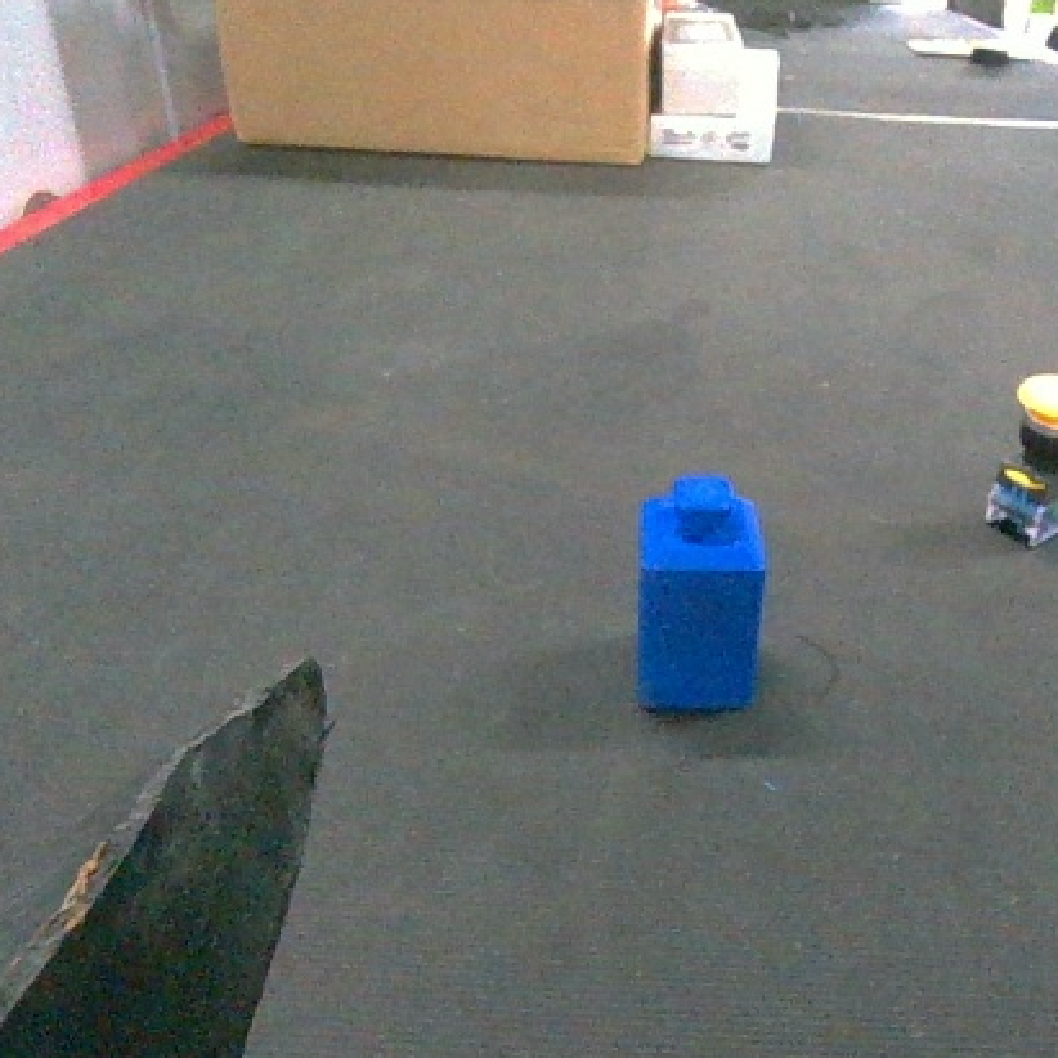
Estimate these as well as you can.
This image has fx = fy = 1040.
The blue bin at pixel x=701, y=534 less wide than 2 cm? Return a boolean.
False
